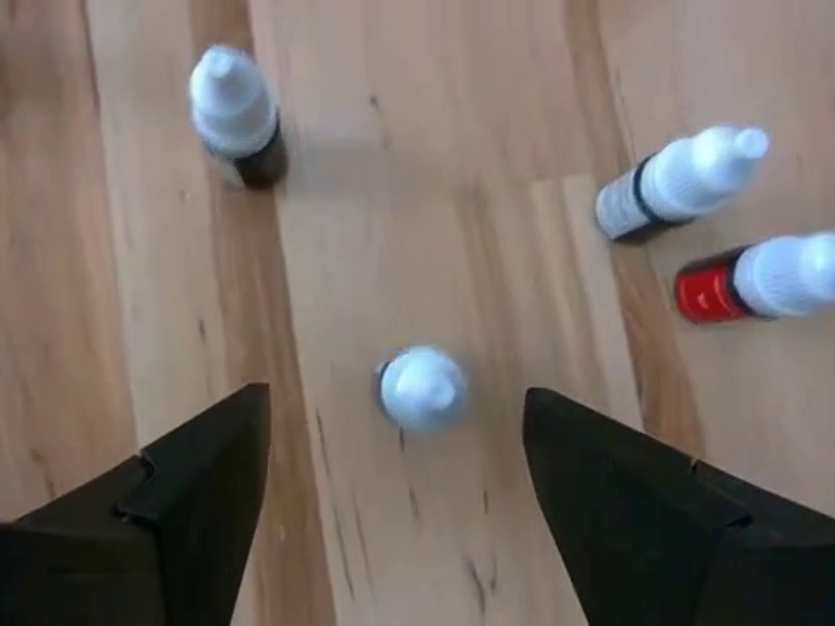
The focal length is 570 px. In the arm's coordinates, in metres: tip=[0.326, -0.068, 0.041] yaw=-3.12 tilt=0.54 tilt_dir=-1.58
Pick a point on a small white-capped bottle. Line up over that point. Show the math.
Small white-capped bottle: at (235, 113)
Where the gripper would land: (409, 417)
Gap right in the picture ≈ -0.035 m
Gap up in the picture ≈ 0.061 m
Picture right, in the arm's axes = (cos(yaw), sin(yaw)) = (cos(-3.12), sin(-3.12)) = (-1.000, -0.022)
Picture up, in the arm's axes = (-sin(yaw), cos(yaw)) = (0.022, -1.000)
Move = gap right * picture right + gap up * picture up = -0.035 * (-1.000, -0.022) + 0.061 * (0.022, -1.000) = (0.036, -0.060) m
Target = tip + move = (0.326, -0.068) + (0.036, -0.060) = (0.362, -0.128) m
Distance to move = sqrt(0.036^2 + (-0.060)^2) = 0.070 m
Lined up before moving (within 0.02 m)? 0.070 >= 0.02, so no
